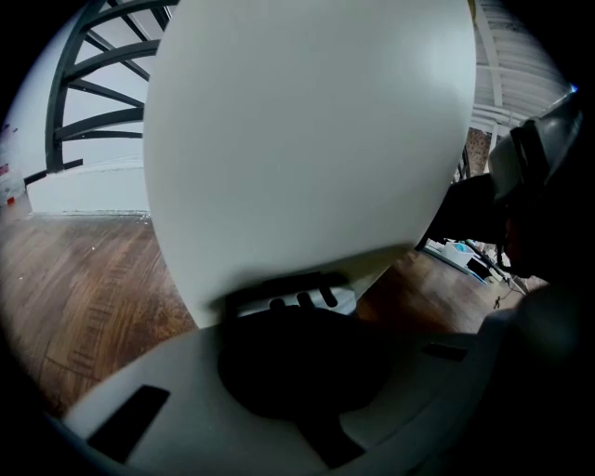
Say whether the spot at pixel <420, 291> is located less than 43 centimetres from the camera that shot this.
yes

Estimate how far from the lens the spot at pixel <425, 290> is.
about 22.4 centimetres

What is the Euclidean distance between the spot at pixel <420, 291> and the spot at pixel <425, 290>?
about 2.1 centimetres

